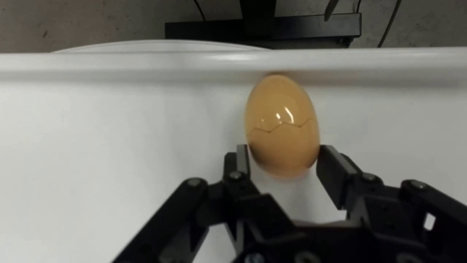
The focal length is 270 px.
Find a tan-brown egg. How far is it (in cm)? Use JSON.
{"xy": [282, 120], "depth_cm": 15.6}
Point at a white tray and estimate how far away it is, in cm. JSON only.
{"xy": [110, 62], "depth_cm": 19.3}
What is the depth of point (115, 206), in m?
0.228
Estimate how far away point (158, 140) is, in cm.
21.7
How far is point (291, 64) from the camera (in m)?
0.177
